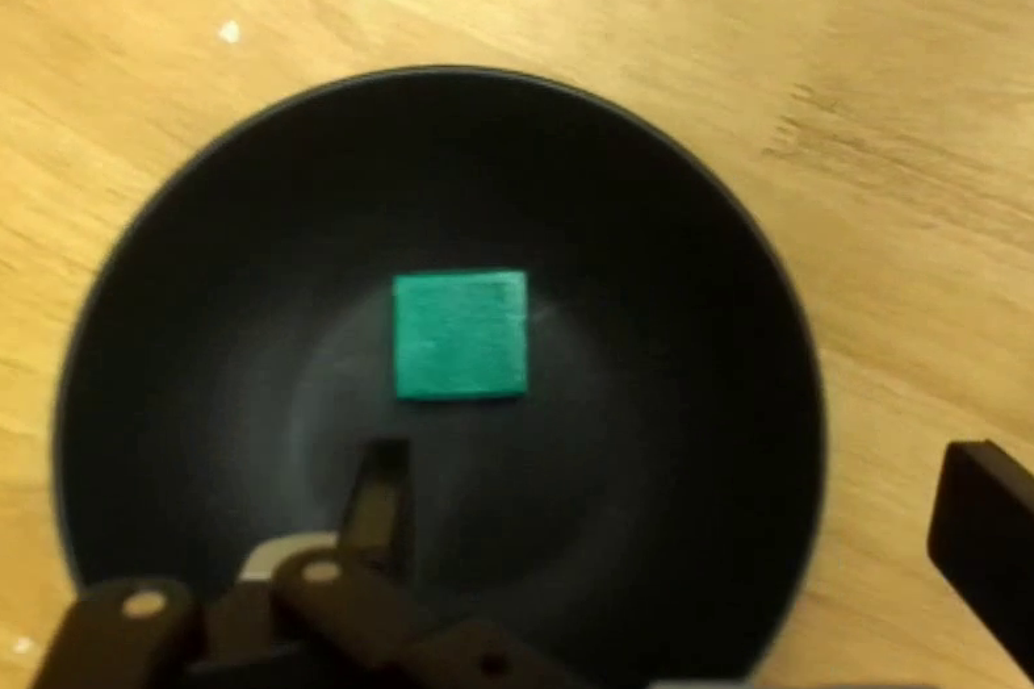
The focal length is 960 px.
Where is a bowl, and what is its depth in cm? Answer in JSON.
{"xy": [673, 310], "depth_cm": 25.3}
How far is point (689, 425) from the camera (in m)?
0.258
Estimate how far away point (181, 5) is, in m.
0.276
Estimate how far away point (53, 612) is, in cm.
28.1
